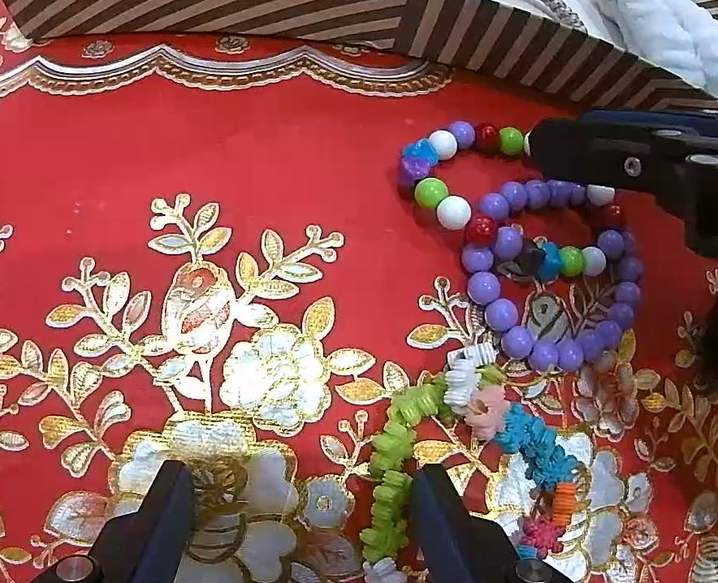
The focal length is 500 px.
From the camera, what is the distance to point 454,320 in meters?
0.142

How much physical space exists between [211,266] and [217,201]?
2.1cm

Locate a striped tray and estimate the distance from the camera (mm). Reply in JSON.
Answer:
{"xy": [227, 1], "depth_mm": 145}

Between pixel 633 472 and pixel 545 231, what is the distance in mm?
84

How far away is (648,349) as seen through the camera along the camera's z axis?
0.154 metres

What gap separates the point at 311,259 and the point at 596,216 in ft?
0.327

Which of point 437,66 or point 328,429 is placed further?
point 437,66

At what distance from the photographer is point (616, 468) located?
13.8cm

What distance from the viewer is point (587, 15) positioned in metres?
0.205

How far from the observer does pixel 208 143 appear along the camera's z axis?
0.148 m

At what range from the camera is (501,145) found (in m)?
0.160

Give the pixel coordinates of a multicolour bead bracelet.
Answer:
(438, 167)

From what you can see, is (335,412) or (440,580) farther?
(335,412)

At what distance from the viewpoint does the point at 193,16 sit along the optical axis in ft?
0.499

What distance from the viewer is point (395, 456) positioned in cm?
12.0

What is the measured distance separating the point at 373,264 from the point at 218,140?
0.205 ft

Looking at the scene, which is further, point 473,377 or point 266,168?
point 266,168

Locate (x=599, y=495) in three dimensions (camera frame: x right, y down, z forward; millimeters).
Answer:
(77, 60, 135)

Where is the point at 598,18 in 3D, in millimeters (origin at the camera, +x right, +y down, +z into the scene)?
(124, -141, 206)

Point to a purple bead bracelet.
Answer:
(551, 281)

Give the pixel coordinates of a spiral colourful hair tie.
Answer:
[405,459]
